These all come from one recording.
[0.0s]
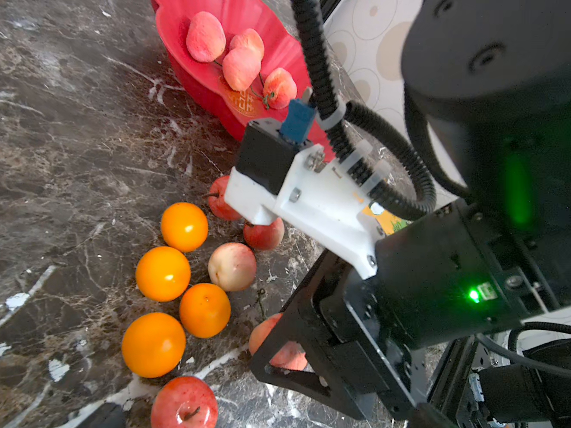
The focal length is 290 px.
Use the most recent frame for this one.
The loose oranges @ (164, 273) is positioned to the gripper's left.
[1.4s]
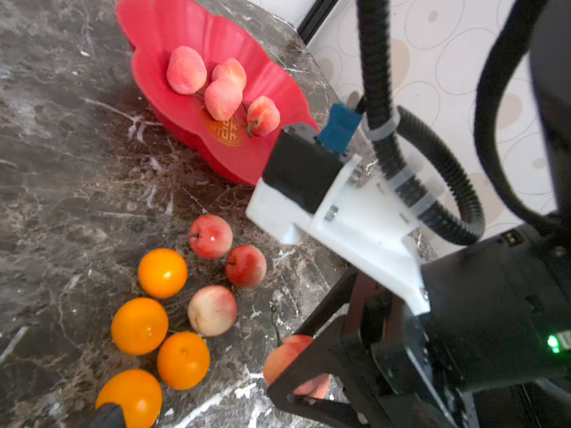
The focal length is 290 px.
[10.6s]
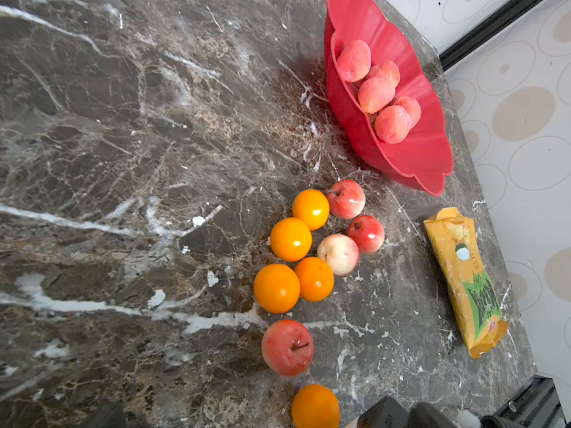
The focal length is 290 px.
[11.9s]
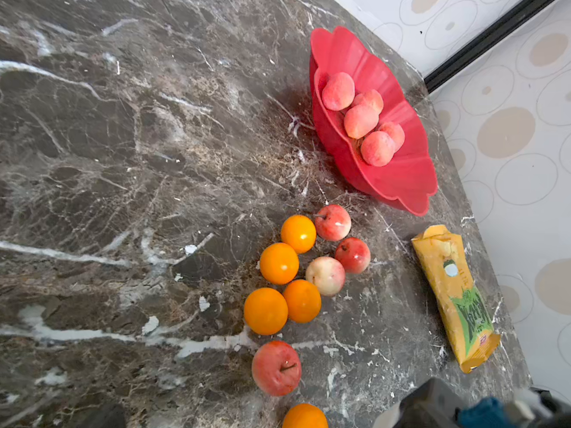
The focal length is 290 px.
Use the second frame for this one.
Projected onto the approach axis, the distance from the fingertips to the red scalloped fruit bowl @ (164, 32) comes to 31.9 cm.
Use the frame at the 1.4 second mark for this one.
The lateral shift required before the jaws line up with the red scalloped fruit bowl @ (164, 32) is 10.8 cm to the left.
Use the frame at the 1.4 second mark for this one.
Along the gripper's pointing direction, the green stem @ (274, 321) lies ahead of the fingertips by 15.3 cm.
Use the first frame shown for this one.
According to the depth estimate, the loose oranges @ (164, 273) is 17.5 cm from the camera.
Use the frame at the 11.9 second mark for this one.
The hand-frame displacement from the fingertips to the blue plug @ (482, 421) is 9.0 cm to the right, 2.3 cm down and 1.5 cm forward.
